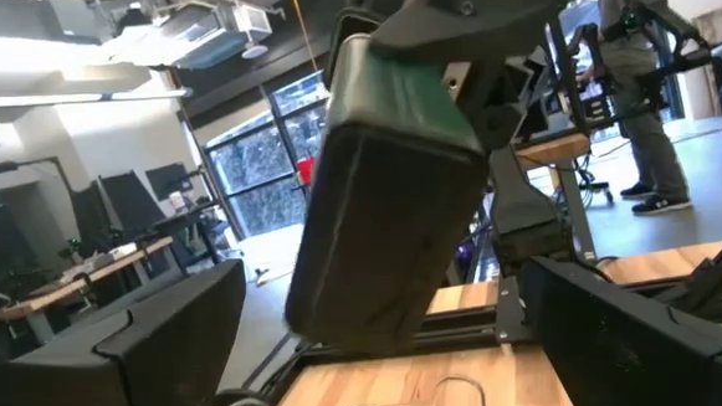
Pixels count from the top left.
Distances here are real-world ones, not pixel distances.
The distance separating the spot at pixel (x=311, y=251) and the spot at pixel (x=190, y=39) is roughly 493 centimetres.
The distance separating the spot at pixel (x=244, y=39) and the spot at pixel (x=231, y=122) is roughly 108 centimetres.
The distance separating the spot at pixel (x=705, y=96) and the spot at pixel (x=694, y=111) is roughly 14 centimetres.
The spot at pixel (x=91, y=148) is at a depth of 423 centimetres.
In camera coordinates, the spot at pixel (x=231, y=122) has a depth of 523 centimetres.
